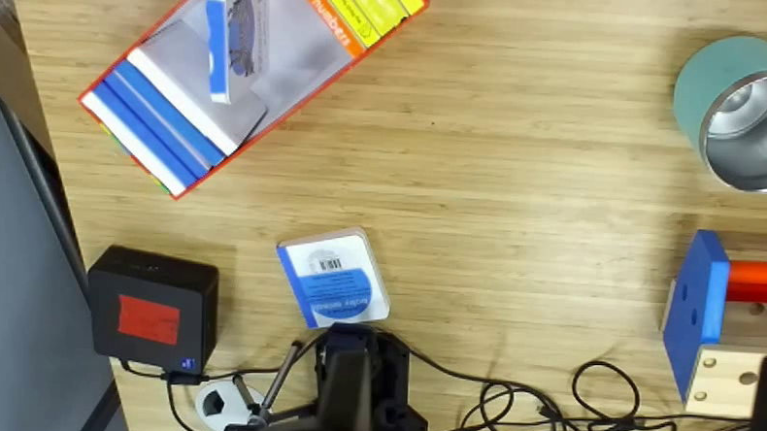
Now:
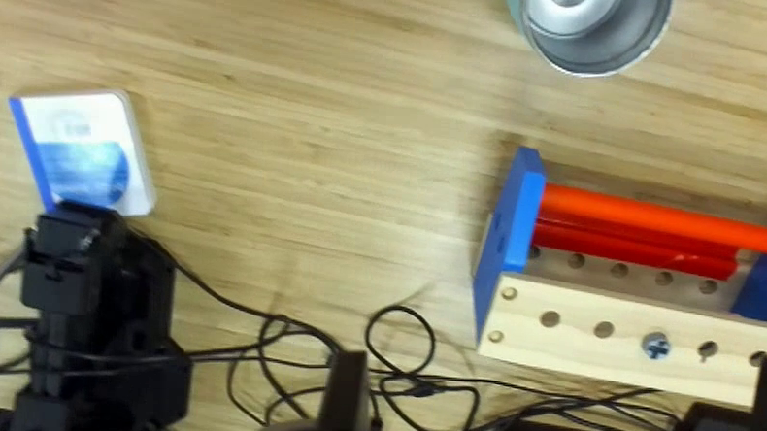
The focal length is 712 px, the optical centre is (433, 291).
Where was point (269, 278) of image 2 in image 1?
[484, 351]
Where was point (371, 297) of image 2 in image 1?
[572, 356]
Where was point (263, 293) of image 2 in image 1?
[481, 363]
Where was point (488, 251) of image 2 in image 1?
[679, 316]
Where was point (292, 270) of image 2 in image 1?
[503, 343]
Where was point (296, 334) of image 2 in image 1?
[512, 392]
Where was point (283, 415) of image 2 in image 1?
out of view
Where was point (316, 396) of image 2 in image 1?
out of view
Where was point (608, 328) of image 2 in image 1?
out of view
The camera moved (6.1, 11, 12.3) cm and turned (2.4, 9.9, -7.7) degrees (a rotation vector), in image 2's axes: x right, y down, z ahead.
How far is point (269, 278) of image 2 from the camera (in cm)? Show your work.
Match in image 1: (484, 351)
Lens distortion: small
Corrected for the turn = (484, 351) rotated by (-2.4, -9.9, 7.7) degrees = (350, 379)
Parallax in y = 379 − 278 = 101 px
Pixels from centre = 379 − 291 = 88 px
Depth = (focal length × move down − pixels from centre × move ahead) / parallax = (712 × 11 − 88 × 12.3) / 101 = (7832 − 1082.4) / 101 = 6749.6 / 101 = 66.8 cm
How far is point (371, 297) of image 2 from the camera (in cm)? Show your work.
Match in image 1: (572, 356)
Lens distortion: small
Corrected for the turn = (572, 356) rotated by (-2.4, -9.9, 7.7) degrees = (436, 394)
Parallax in y = 394 − 297 = 97 px
Pixels from centre = 394 − 291 = 103 px
Depth = (focal length × move down − pixels from centre × move ahead) / parallax = (712 × 11 − 103 × 12.3) / 97 = (7832 − 1266.9) / 97 = 6565.1 / 97 = 67.7 cm
